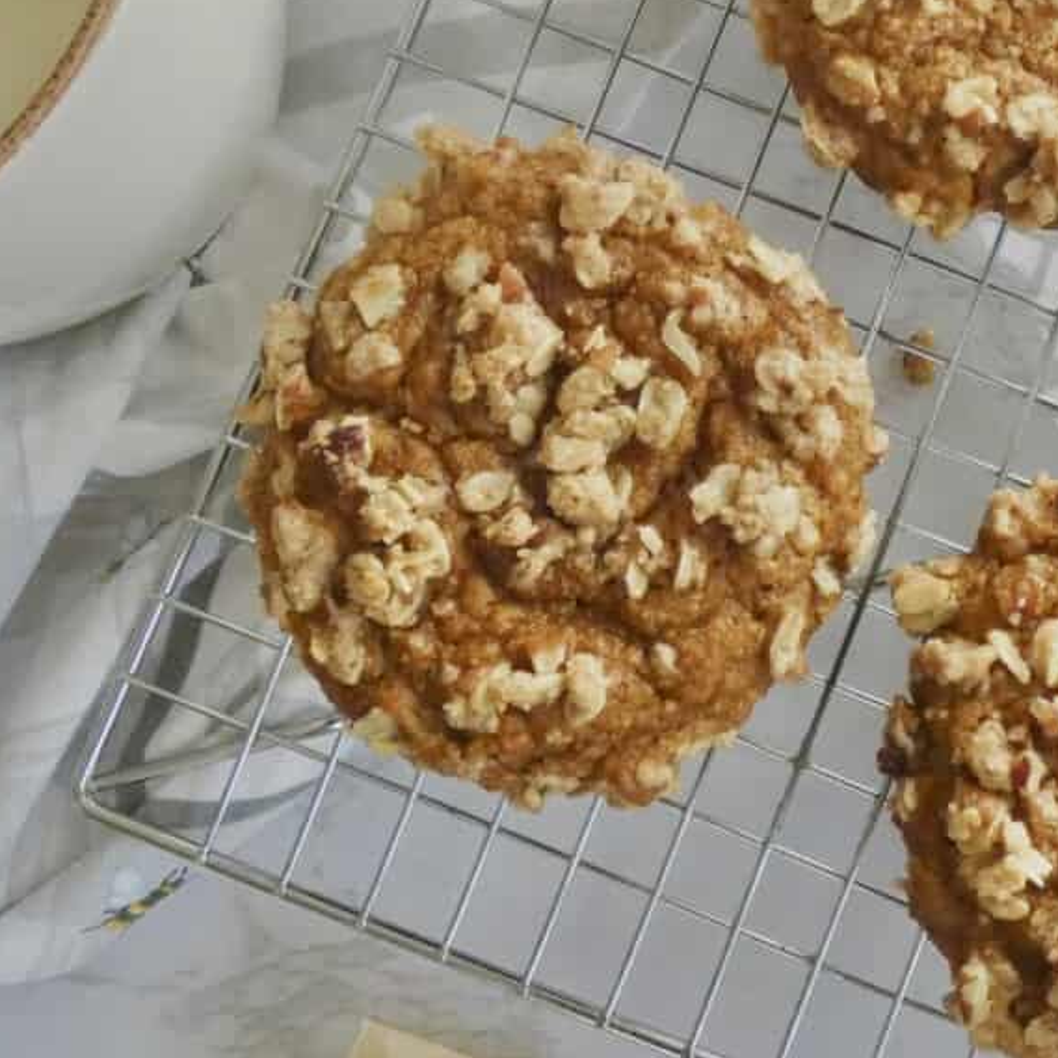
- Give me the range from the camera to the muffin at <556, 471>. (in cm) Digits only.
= 38.4
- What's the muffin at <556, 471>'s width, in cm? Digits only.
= 7.4
